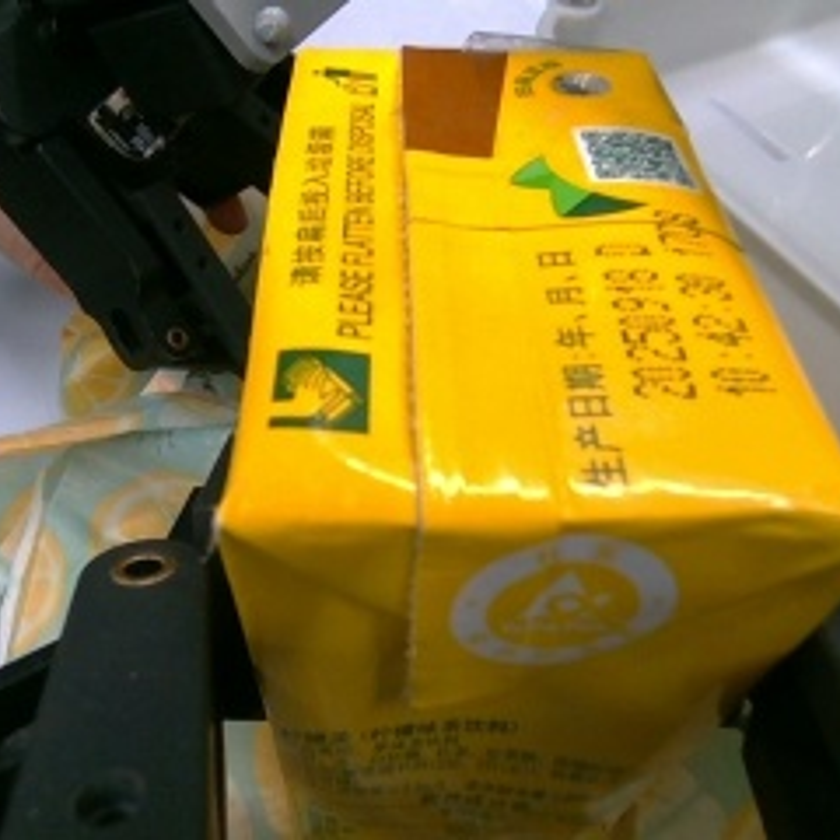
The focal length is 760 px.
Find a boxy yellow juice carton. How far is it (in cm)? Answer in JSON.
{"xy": [551, 523], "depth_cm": 5.4}
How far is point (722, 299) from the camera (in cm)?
6.6
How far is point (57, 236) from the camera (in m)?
0.159
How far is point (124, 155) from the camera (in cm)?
15.1
